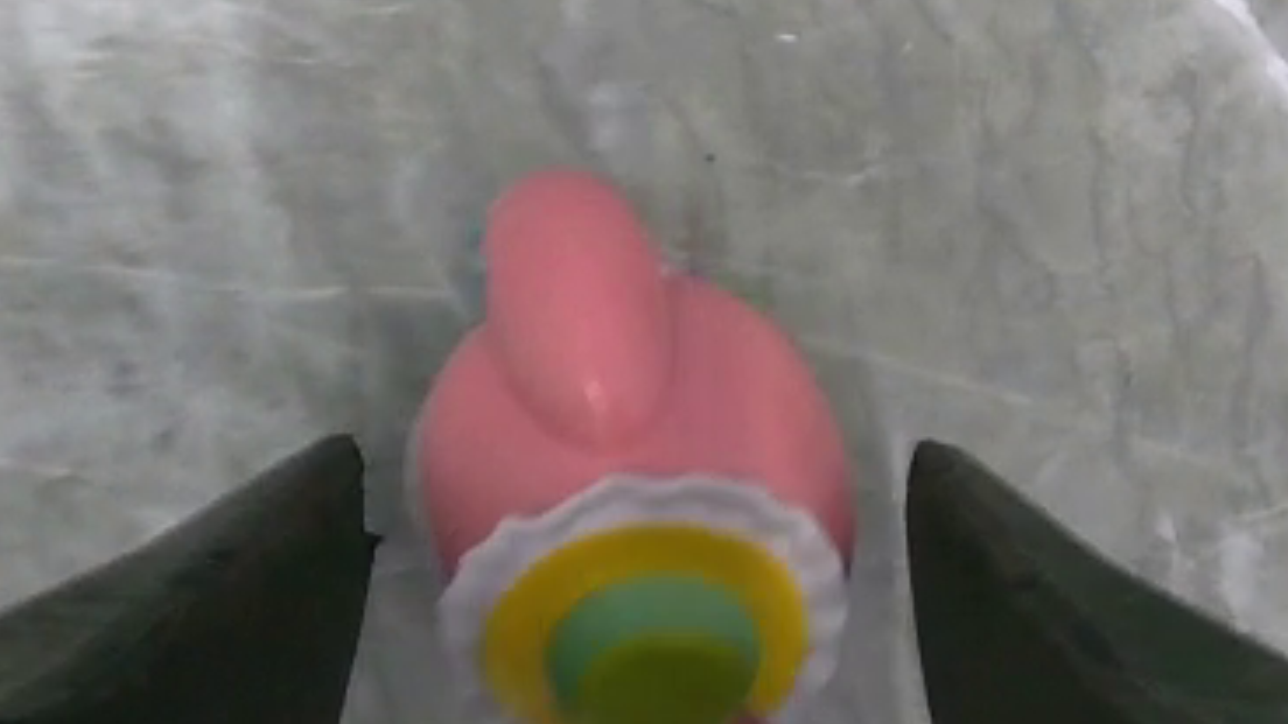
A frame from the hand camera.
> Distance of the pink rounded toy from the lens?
Depth: 0.107 metres.
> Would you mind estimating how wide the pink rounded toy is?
Around 0.040 metres across.
